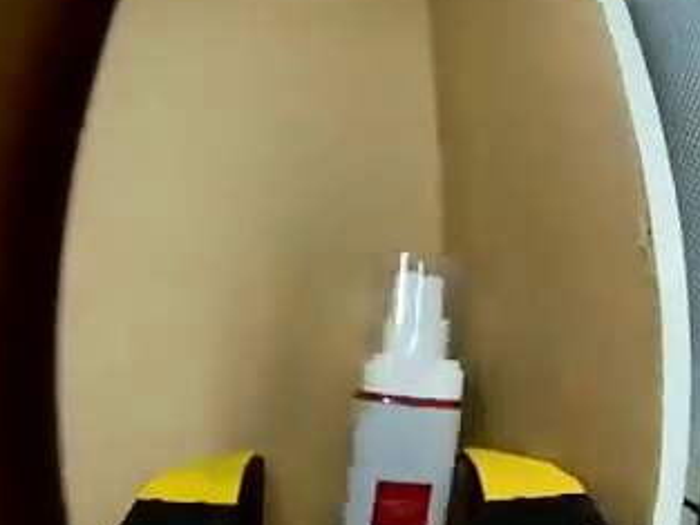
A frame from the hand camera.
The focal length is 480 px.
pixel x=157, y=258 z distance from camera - 0.134 m
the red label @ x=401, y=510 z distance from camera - 0.097 m
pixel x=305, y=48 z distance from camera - 0.158 m
